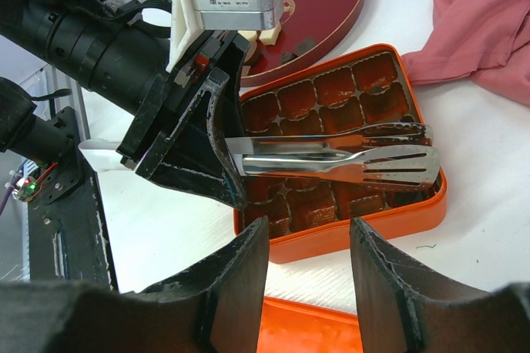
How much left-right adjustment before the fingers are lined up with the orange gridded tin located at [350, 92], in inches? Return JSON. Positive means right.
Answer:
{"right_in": 1.7}
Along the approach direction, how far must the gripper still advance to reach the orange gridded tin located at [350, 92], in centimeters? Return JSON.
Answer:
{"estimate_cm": 22.5}
